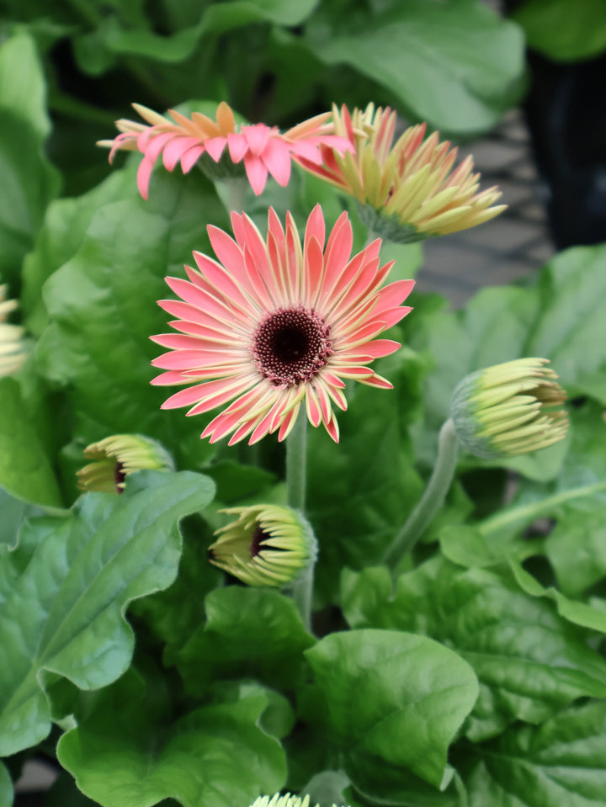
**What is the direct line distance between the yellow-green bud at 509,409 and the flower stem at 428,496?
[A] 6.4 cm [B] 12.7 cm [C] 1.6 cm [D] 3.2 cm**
A

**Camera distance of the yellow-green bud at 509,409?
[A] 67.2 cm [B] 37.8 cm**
B

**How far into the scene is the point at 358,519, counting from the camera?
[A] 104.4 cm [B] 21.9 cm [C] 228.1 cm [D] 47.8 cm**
D

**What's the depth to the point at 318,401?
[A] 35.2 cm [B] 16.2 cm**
A

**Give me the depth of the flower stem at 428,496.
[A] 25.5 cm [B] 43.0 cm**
B

